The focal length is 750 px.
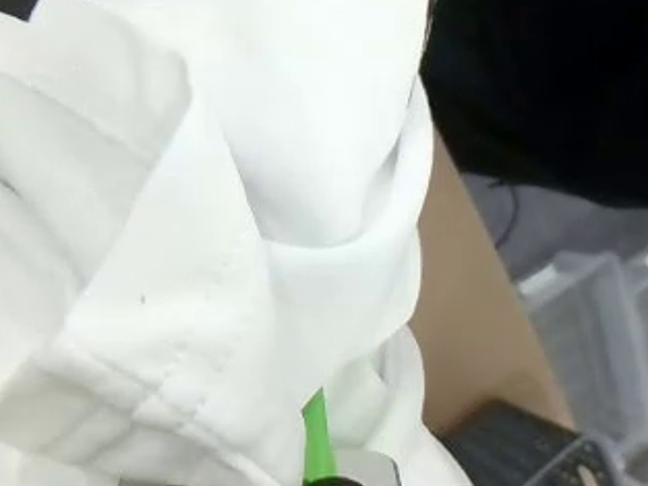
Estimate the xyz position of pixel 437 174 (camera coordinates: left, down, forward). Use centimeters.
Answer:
(-9.3, -5.5, 60.8)

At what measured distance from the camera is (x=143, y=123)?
0.107 meters

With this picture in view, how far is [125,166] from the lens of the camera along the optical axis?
10.9cm

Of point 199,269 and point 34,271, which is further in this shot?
point 34,271

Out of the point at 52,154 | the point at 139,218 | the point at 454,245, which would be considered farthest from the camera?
the point at 454,245

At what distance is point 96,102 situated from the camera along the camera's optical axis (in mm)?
111

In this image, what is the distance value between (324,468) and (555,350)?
1.693 metres

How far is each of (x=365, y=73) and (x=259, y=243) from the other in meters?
0.029

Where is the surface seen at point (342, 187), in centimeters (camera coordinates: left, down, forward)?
(-0.3, -0.8, 10.7)

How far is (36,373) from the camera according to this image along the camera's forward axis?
9.6cm

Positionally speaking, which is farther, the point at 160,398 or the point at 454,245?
the point at 454,245

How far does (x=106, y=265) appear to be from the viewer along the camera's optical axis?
0.092 metres

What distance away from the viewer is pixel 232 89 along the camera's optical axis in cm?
10.3

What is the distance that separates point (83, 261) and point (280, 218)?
33mm

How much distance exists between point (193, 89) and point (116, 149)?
0.058ft

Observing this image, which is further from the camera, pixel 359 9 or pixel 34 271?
pixel 34 271

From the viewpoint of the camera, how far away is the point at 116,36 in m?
0.109

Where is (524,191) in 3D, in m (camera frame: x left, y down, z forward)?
(-0.461, -0.117, 1.690)

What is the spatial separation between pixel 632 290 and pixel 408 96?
1.727 metres

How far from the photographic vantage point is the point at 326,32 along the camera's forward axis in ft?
0.337

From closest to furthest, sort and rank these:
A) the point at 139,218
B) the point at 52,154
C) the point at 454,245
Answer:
the point at 139,218 → the point at 52,154 → the point at 454,245

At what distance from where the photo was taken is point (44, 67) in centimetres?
11.5
